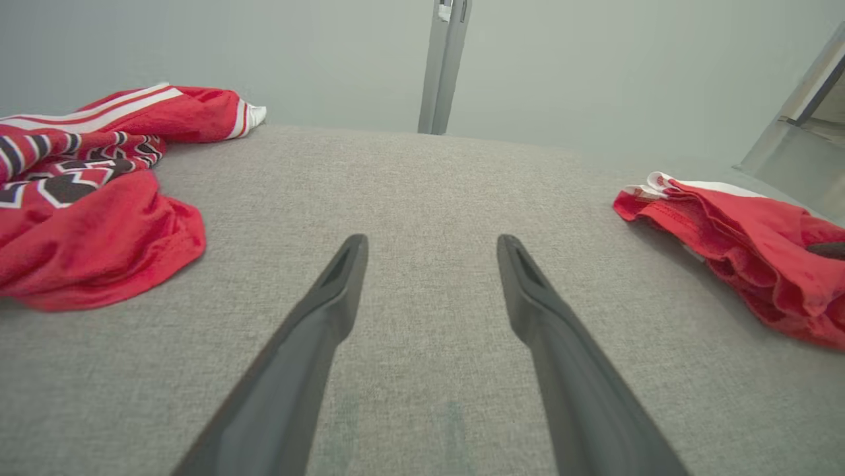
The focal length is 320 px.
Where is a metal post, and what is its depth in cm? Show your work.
Pixel: (444, 65)
Edge pixels: (425, 64), (459, 68)
Size in the image = √((459 − 425)² + (68 − 64)²) = 34 px
Physical size ≈ 7.2 cm
Distance from the camera = focal length × physical size ÷ size in the image = 320 × 7.2 ÷ 34 = 67.8 cm
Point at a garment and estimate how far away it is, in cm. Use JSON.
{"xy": [739, 238], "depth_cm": 21.9}
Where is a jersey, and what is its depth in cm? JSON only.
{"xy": [85, 198], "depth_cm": 17.1}
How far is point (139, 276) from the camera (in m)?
0.173
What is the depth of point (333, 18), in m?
0.573
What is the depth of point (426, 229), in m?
0.242
